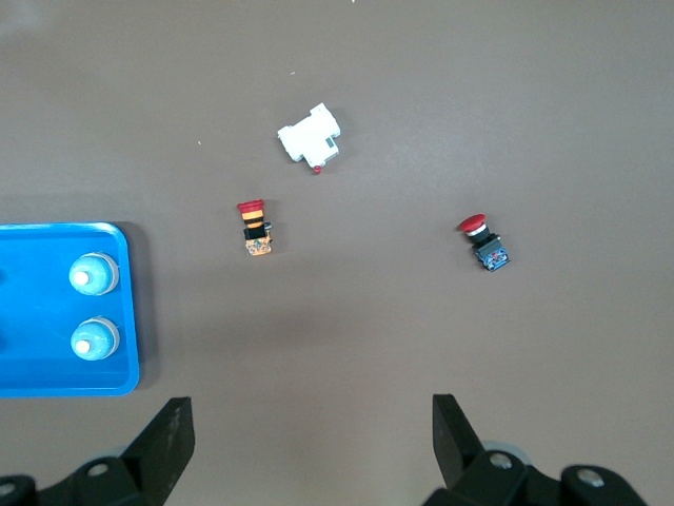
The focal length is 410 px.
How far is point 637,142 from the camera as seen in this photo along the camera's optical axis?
56.6 cm

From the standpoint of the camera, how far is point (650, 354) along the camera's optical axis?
0.605 meters

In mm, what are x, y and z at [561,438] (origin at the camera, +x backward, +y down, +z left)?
(-628, 285, -346)

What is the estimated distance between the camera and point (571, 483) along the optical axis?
95 mm

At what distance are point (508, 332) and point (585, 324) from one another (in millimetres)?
114

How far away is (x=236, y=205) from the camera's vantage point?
23.55 inches

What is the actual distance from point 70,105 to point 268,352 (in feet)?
1.525

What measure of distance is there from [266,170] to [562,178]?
16.68 inches

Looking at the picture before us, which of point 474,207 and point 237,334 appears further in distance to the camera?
point 237,334

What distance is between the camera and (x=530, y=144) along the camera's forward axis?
1.877ft

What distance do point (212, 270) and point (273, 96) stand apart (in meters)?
0.269

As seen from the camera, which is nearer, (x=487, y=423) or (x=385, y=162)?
(x=385, y=162)

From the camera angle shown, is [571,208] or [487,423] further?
[487,423]

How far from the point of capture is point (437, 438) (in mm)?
139

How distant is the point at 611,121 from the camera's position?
1.850 feet

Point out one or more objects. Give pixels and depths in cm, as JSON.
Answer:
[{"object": "tray", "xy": [63, 386], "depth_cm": 62.3}, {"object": "bells", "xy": [93, 275], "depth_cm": 57.9}]

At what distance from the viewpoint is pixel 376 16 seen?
55.7 cm

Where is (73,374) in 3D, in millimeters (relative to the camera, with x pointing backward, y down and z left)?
(-638, 190, 421)
